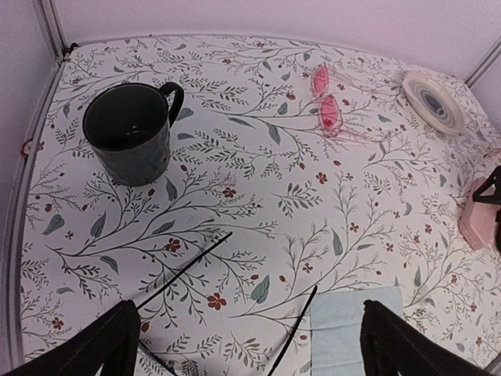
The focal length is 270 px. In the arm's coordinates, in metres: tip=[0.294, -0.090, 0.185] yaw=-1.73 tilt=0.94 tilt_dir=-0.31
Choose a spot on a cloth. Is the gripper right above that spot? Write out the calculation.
Cloth: pixel (337, 311)
Going straight down, the gripper lands at: (214, 314)
Error right in the picture ≈ 0.139 m
Error up in the picture ≈ -0.001 m
Picture right, in the arm's axes = (cos(yaw), sin(yaw)) = (cos(-1.73), sin(-1.73)) = (-0.159, -0.987)
Picture up, in the arm's axes = (-sin(yaw), cos(yaw)) = (0.987, -0.159)
Move = error right × picture right + error up × picture up = 0.139 × (-0.159, -0.987) + (-0.001) × (0.987, -0.159) = (-0.023, -0.137) m
Target = tip + move = (0.294, -0.090) + (-0.023, -0.137) = (0.271, -0.227) m
Distance to move = √((-0.023)² + (-0.137)²) = 0.139 m
Lined up (within 0.02 m)? 0.139 ≥ 0.02, so no
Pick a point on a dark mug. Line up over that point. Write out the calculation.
Dark mug: pixel (129, 119)
Going straight down, the gripper lands at: (214, 314)
Error right in the picture ≈ -0.116 m
Error up in the picture ≈ 0.204 m
Picture right, in the arm's axes = (cos(yaw), sin(yaw)) = (cos(-1.73), sin(-1.73)) = (-0.159, -0.987)
Picture up, in the arm's axes = (-sin(yaw), cos(yaw)) = (0.987, -0.159)
Move = error right × picture right + error up × picture up = -0.116 × (-0.159, -0.987) + 0.204 × (0.987, -0.159) = (0.220, 0.082) m
Target = tip + move = (0.294, -0.090) + (0.220, 0.082) = (0.514, -0.008) m
Distance to move = √(0.220² + 0.082²) = 0.235 m
Lined up before the move (within 0.02 m)? 0.235 ≥ 0.02, so no
